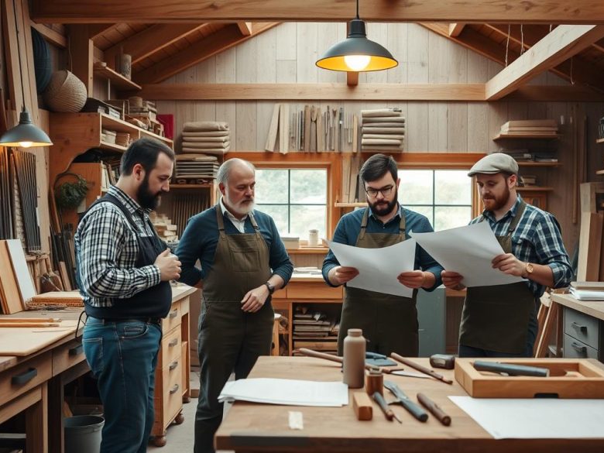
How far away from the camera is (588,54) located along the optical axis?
671 centimetres

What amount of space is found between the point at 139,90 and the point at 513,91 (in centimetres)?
392

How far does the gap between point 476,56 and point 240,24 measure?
8.27 ft

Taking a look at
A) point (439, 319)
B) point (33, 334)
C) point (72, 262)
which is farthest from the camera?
point (439, 319)

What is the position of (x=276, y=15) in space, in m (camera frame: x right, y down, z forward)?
(-0.17, -1.39, 4.48)

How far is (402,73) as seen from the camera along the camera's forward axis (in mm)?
7183

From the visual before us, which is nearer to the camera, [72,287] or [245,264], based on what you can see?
[245,264]

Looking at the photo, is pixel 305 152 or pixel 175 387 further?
pixel 305 152

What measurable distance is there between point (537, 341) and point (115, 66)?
4622 millimetres

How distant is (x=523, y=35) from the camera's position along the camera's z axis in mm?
6393

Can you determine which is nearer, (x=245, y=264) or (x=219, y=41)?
(x=245, y=264)

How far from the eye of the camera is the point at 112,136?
17.7 ft

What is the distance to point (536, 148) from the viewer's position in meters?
7.10

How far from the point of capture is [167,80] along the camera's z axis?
7.31 m

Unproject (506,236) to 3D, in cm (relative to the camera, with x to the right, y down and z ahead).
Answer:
(92, 5, 303)

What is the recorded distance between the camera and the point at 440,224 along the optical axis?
7385mm

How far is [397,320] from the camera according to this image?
3237mm

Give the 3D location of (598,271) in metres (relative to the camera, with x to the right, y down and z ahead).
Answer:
(2.88, 0.44, 6.44)

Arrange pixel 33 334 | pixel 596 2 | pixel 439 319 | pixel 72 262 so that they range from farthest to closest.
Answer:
pixel 439 319 > pixel 72 262 > pixel 596 2 > pixel 33 334

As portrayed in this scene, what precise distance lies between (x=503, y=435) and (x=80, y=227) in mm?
1833

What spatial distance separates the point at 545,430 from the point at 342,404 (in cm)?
56

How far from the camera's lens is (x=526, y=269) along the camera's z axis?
110 inches

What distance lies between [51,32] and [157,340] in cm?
322
